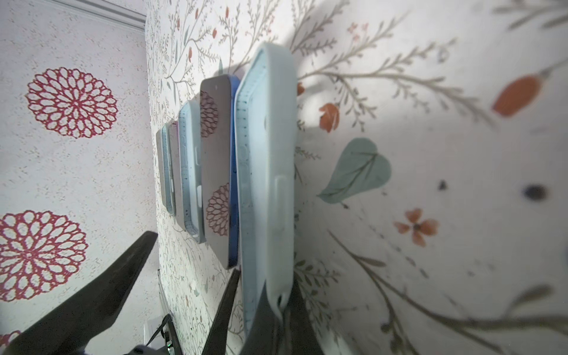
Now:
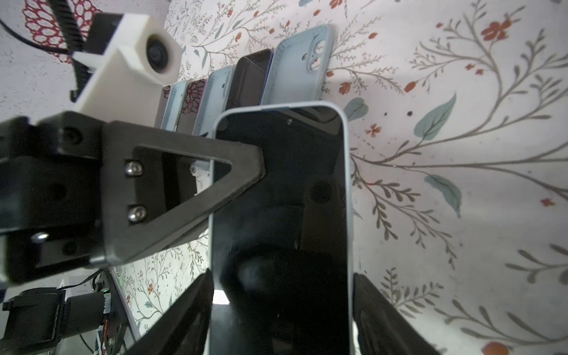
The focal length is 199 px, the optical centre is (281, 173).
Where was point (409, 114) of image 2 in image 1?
[535, 191]
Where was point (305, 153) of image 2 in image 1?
moved
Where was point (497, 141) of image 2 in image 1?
out of view
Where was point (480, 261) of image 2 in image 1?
out of view
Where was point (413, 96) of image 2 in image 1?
[539, 128]
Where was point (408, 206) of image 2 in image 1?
out of view
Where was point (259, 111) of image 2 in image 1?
moved
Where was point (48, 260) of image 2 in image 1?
moved
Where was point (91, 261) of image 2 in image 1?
moved
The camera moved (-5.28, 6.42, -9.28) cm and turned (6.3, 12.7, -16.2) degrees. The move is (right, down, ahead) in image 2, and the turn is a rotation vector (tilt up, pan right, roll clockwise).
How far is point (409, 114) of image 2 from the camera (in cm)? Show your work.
Same point in image 1: (535, 191)
Lens distortion: small
Without the rotation = (535, 191) rotated by (-6.3, -12.7, 16.2) degrees = (435, 260)
Shift in y = 260 − 114 = 146 px
Pixels from centre = 260 − 173 = 87 px
Depth = (focal length × move down − pixels from centre × move ahead) / shift = (199 × 6.42 − 87 × (-9.28)) / 146 = (1277.58 − (-807.36)) / 146 = 2084.94 / 146 = 14.3 cm
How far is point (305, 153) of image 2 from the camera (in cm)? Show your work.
Same point in image 1: it moved, so can't triangulate
Depth ≈ 9.3 cm
